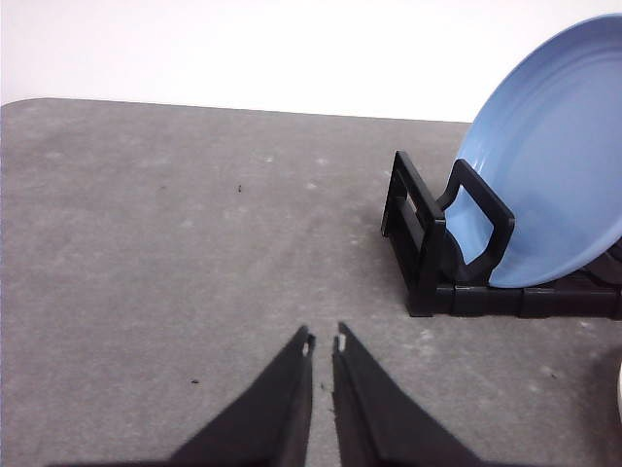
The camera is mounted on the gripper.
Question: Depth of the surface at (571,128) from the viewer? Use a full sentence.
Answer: The z-distance from the camera to the surface at (571,128) is 326 mm.

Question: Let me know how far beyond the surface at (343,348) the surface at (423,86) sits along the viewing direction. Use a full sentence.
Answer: Behind the surface at (343,348), at a greater camera distance, sits the surface at (423,86), by 596 mm.

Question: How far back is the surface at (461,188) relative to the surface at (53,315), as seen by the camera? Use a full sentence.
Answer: Measured from the camera, the surface at (461,188) sits behind the surface at (53,315) by 88 mm.

